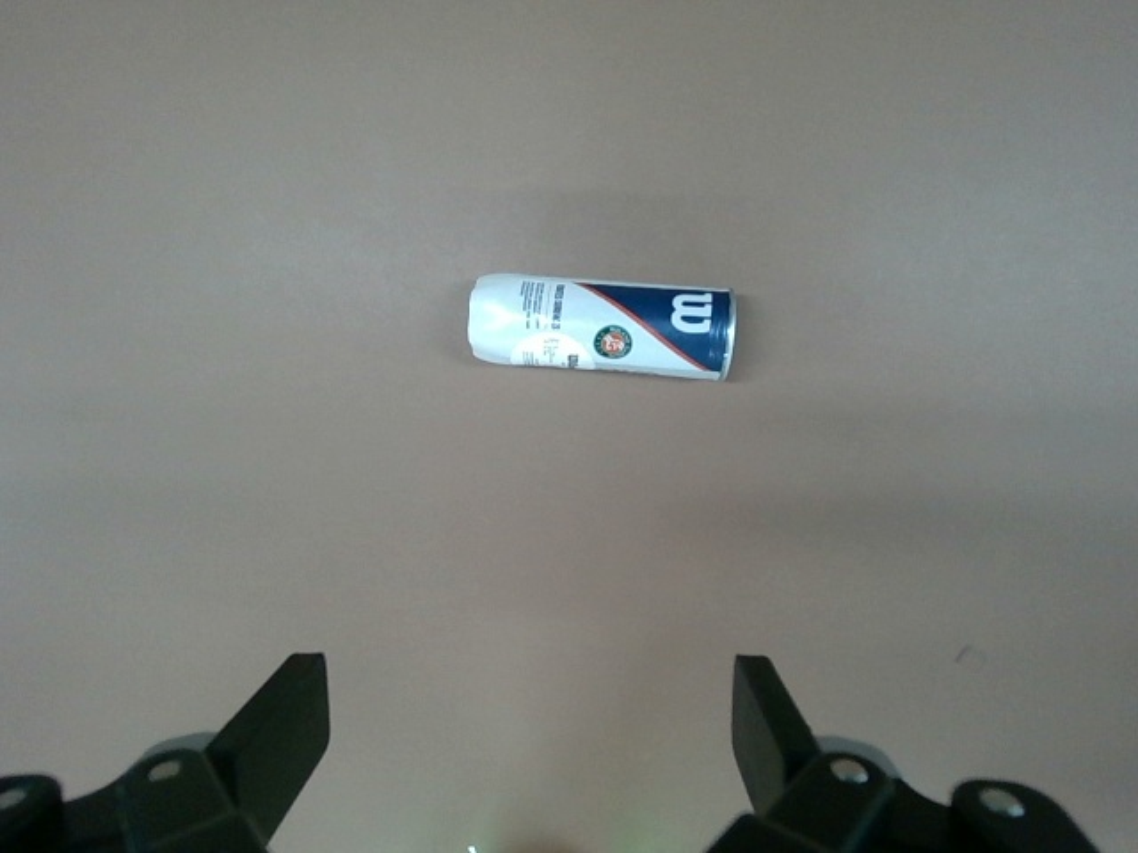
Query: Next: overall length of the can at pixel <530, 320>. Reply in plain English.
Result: The length of the can at pixel <530, 320> is about 8.1 in.
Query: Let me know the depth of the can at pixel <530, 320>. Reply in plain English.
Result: The depth at the can at pixel <530, 320> is 21.3 in.
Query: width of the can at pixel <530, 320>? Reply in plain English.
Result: The span of the can at pixel <530, 320> from edge to edge is 2.7 in.
